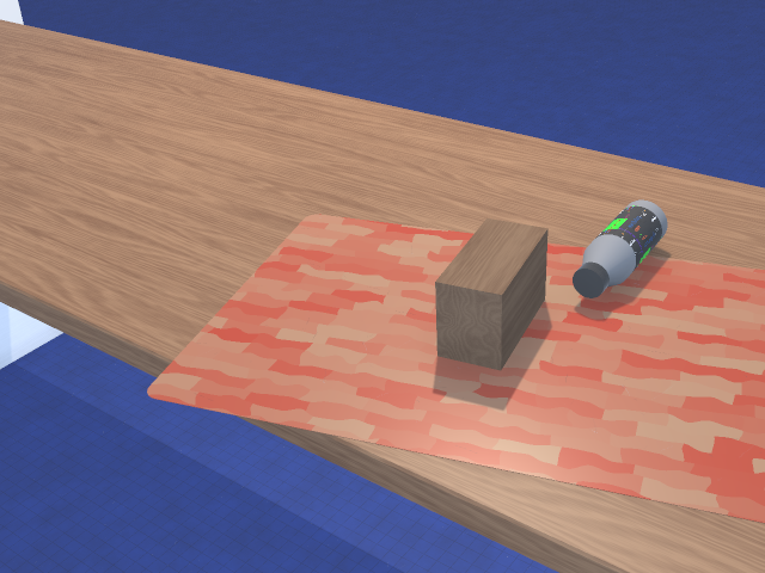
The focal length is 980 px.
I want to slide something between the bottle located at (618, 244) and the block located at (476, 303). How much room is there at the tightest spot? approx. 0.023 m
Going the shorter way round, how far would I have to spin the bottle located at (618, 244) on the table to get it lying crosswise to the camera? approx. 56°
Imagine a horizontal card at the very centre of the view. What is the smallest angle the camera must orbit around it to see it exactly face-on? approx. 59°
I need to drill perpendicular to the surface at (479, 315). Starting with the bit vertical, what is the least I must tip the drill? approx. 90°
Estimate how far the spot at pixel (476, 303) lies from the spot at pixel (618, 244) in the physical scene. approx. 0.182 m
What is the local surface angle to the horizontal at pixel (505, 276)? approx. 1°
